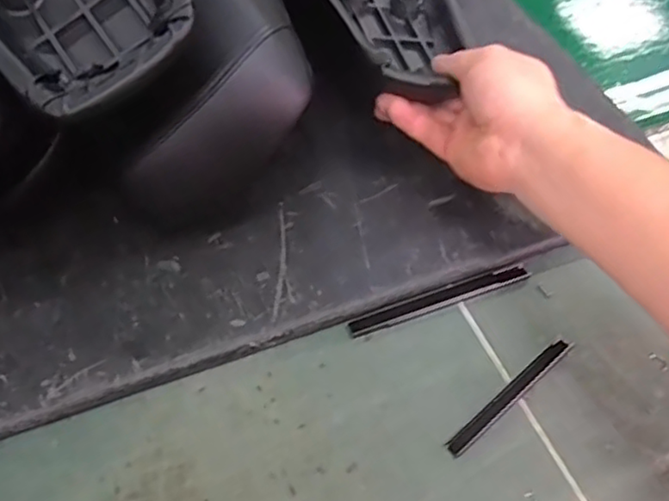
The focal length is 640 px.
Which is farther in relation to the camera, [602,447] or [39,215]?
[39,215]

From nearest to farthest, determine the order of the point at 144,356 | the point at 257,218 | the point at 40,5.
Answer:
the point at 40,5 → the point at 144,356 → the point at 257,218

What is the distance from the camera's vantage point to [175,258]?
46.5cm

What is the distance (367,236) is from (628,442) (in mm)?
218

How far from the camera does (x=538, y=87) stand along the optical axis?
42.0 cm

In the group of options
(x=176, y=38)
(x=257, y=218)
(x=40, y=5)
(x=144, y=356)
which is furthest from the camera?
(x=257, y=218)

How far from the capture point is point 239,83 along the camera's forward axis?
399 mm

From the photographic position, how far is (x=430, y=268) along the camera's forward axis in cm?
45.7

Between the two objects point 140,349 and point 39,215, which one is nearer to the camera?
point 140,349

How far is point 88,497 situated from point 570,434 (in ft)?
0.991

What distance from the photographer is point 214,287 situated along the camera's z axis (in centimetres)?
44.9

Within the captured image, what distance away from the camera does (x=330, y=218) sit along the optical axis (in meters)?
0.488

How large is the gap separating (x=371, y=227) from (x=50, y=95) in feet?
0.790

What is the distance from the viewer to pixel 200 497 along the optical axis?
0.381 m

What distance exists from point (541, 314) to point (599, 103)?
0.709 ft

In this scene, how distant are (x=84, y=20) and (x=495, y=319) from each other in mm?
326

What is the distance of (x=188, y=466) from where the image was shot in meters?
0.393

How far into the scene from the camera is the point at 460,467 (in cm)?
38.8

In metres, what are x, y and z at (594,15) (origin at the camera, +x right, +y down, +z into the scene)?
(0.293, -0.265, 0.743)

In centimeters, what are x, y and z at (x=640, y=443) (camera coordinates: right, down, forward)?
(18.8, 11.9, 39.6)

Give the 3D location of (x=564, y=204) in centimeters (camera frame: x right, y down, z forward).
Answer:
(13.9, -2.8, 39.4)

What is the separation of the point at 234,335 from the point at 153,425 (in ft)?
0.258

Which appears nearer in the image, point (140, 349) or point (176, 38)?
point (176, 38)
